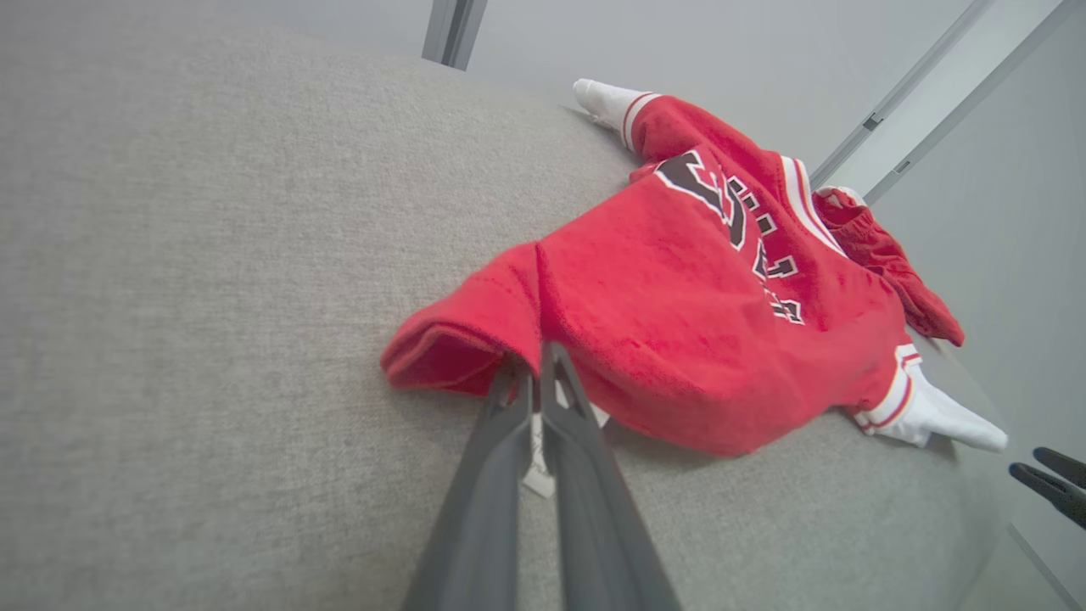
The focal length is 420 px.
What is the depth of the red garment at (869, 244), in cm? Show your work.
Real size ≈ 18.4 cm
Edges: (823, 188), (946, 339)
Size in pixels = √((946 − 823)² + (339 − 188)²) = 195 px
Distance = focal length × real size ÷ size in pixels = 420 × 18.4 ÷ 195 = 39.6 cm
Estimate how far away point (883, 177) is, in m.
0.923
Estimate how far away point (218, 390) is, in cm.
10.0
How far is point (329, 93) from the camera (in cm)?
20.5
